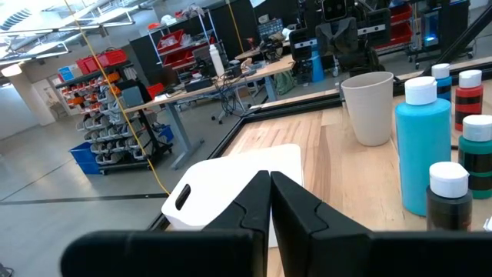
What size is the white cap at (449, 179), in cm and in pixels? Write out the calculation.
Real size ≈ 3.1 cm
Opposite edges: (449, 161), (449, 197)
Size in pixels = 197 - 161 = 36 px
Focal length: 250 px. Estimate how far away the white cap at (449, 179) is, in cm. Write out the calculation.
Depth = focal length * real size / size in pixels = 250 * 3.1 / 36 = 21.5 cm
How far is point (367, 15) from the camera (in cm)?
45.6
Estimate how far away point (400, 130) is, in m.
0.269
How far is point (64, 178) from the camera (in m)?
3.486
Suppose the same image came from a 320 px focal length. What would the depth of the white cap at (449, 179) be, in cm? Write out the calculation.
Depth = focal length * real size / size in pixels = 320 * 3.1 / 36 = 27.6 cm
